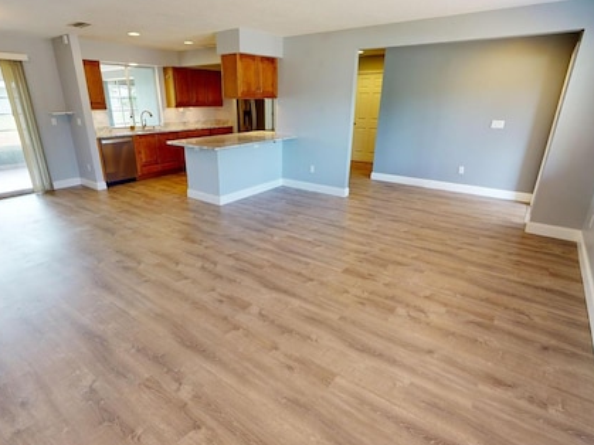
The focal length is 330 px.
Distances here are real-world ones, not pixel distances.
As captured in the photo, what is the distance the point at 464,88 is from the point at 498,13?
1.77 metres

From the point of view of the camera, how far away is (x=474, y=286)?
2.84 m

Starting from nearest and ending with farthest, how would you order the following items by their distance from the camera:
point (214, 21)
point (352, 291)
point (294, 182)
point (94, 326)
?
1. point (94, 326)
2. point (352, 291)
3. point (214, 21)
4. point (294, 182)

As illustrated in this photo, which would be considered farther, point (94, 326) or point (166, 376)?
point (94, 326)

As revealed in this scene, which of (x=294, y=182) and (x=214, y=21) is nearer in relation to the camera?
(x=214, y=21)

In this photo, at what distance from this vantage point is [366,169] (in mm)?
7330

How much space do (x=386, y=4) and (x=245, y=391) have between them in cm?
369

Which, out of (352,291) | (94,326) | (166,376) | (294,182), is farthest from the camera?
(294,182)

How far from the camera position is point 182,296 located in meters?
2.54

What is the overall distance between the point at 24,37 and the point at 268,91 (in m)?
3.70

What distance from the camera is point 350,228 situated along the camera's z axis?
406 cm

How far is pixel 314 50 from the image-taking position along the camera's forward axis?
4947mm

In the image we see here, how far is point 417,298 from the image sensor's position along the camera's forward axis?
2.65 meters

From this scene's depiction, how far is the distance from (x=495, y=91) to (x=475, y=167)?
1.15m

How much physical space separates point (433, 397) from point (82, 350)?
2.04 meters

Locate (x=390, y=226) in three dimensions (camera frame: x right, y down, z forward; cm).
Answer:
(113, 4, 419)

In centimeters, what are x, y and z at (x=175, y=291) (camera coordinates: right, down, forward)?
(-100, 56, 261)

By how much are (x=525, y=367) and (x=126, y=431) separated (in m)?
2.17

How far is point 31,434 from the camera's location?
144cm

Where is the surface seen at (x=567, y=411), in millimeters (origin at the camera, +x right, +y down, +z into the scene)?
(1327, 937, 1734)

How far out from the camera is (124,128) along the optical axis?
646 cm

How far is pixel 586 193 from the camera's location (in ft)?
12.2

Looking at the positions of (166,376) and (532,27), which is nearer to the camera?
(166,376)
